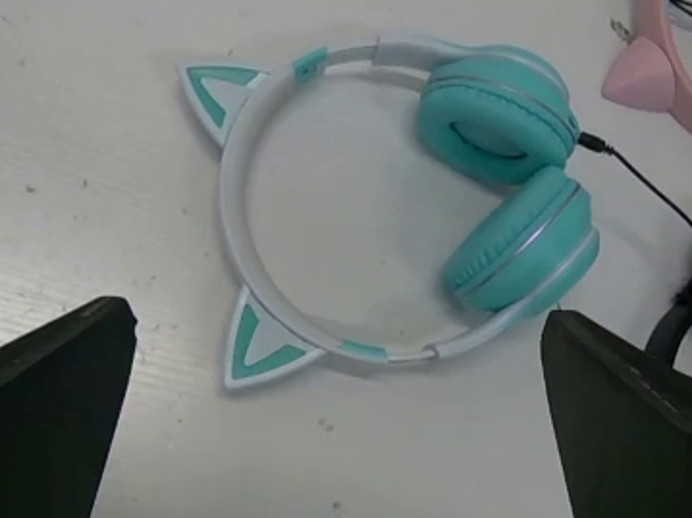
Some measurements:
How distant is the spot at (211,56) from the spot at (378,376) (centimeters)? 19.8 cm
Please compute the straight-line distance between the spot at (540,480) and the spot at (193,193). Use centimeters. 24.6 cm
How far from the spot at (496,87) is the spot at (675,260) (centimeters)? 18.8 cm
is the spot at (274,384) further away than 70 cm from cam no
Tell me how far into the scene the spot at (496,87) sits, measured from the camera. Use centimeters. 38.6 cm
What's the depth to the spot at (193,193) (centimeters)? 39.9 cm
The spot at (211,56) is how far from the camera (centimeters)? 41.9 cm
